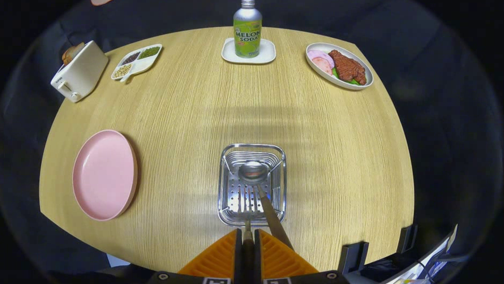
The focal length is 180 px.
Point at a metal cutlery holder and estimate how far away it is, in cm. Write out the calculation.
Position in the image: (227, 175)
Opposite edges: (219, 183), (285, 186)
Size in the image = √((285 − 219)² + (186 − 183)²) = 66 px
Physical size ≈ 10.4 cm
Distance from the camera = focal length × physical size / size in the image = 180 × 10.4 / 66 = 28.4 cm
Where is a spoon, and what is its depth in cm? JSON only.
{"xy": [254, 170], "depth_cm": 26.9}
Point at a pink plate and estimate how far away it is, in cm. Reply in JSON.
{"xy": [104, 174], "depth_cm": 27.3}
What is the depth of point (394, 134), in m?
0.31
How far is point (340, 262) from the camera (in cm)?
22.9
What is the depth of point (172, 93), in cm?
33.3
